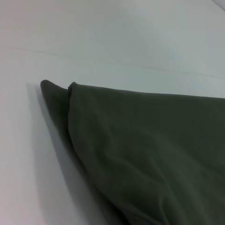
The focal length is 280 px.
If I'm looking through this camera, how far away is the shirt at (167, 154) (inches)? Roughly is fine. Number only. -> 12
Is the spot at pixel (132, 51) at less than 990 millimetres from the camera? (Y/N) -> Y
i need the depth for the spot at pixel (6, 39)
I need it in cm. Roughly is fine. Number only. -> 35
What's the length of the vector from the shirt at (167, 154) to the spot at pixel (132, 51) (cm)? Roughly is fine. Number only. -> 22
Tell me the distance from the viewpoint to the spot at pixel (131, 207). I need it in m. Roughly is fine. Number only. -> 0.23
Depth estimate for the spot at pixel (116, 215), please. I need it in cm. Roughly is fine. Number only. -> 23
